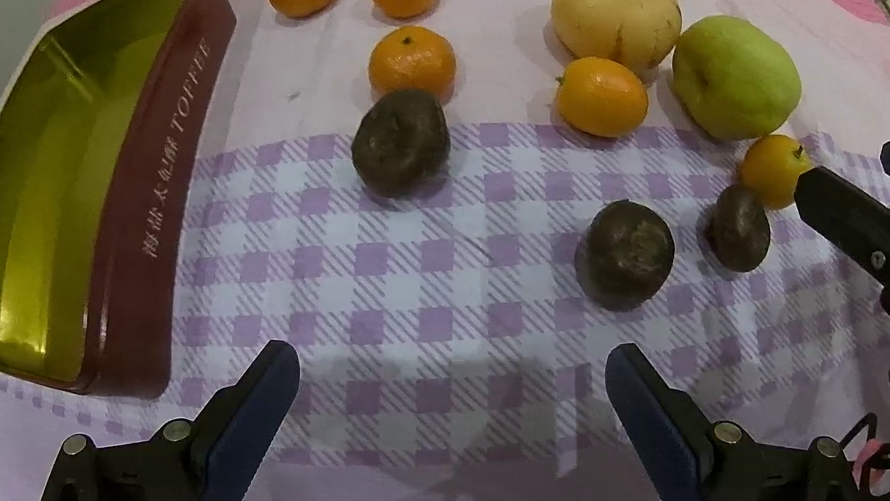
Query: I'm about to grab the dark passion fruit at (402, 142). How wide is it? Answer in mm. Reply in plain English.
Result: The breadth of the dark passion fruit at (402, 142) is about 39 mm.
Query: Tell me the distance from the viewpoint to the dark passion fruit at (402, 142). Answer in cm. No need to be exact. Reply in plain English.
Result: The dark passion fruit at (402, 142) appears at a camera distance of 14 cm.
